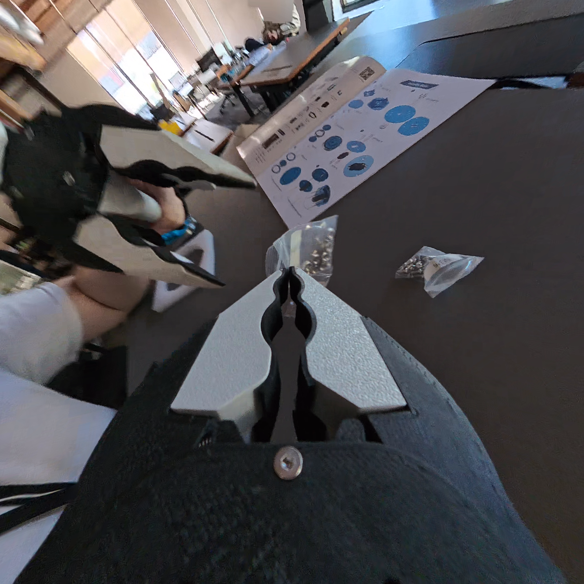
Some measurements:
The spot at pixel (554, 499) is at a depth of 11.8 centimetres.
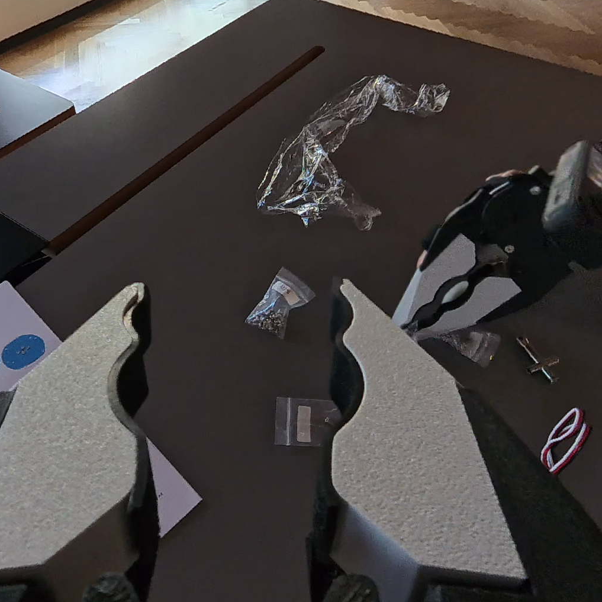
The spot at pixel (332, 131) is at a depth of 61.7 centimetres.
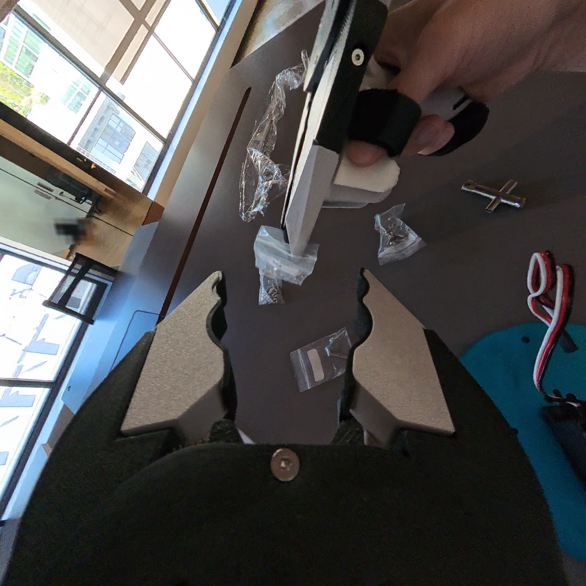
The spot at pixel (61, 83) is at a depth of 262.1 centimetres.
